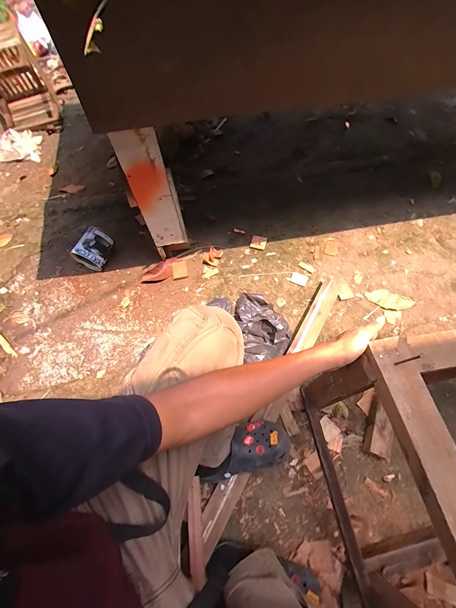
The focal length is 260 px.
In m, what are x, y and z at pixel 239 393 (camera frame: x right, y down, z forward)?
(0.015, 0.120, 0.352)

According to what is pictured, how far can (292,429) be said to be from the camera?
745 mm

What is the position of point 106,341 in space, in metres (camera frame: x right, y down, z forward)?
(-0.415, 0.129, 0.887)

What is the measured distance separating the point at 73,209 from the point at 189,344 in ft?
3.489

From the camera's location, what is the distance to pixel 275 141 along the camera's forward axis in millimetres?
1309

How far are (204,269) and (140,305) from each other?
27.5 centimetres

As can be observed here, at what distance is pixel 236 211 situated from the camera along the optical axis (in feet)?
3.624

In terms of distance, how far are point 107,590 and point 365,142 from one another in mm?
1738

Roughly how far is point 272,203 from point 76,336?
0.935 meters

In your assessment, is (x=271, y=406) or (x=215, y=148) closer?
(x=271, y=406)

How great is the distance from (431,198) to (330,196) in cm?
45.4

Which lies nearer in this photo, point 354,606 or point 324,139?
point 354,606

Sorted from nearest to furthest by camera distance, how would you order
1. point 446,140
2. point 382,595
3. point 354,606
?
point 382,595
point 354,606
point 446,140

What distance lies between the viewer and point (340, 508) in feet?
1.968

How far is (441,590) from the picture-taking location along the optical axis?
1.946ft

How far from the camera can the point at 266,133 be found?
133.3 cm

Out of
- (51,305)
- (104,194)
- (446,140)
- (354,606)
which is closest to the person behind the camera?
(354,606)

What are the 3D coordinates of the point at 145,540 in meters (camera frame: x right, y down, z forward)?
(-0.111, 0.321, 0.353)

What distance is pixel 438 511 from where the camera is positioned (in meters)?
0.326

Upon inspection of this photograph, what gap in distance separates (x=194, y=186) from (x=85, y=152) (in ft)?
2.315

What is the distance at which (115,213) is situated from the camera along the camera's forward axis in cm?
114.4

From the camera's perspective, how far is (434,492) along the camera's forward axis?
1.085 feet

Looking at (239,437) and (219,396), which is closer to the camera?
(219,396)
